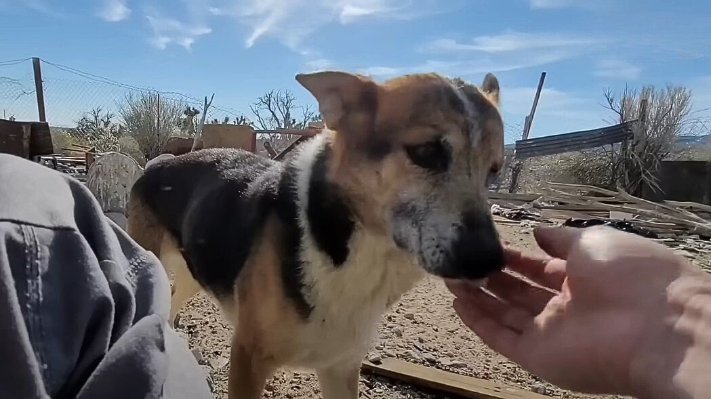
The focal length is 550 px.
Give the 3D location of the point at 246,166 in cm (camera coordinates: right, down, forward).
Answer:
(-58, -17, 288)

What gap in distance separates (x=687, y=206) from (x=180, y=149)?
7.45m

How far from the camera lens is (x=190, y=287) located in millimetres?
3396

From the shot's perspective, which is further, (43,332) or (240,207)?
(240,207)

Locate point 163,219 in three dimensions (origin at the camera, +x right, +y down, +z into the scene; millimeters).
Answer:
(-1120, 114, 3178)

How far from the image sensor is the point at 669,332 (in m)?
1.06

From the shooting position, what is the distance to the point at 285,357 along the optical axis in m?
2.14

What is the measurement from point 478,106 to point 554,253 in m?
0.64

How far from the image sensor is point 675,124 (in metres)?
11.8

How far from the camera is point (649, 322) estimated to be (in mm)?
1123

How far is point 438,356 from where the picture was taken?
3.18m

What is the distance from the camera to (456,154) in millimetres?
1812

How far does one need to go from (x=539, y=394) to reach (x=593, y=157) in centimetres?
1058

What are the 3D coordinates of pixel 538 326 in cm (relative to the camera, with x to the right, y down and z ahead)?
(48, 33, 142)

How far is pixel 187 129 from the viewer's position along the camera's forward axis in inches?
430

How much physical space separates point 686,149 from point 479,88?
40.1ft

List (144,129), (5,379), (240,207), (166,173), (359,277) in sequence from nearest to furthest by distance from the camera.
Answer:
(5,379) → (359,277) → (240,207) → (166,173) → (144,129)

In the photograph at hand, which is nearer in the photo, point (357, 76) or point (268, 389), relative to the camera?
point (357, 76)

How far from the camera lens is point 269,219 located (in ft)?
7.42

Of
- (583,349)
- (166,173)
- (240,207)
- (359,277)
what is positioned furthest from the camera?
(166,173)

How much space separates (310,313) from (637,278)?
1.22 m

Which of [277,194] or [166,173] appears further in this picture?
[166,173]

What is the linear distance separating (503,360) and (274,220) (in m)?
1.72
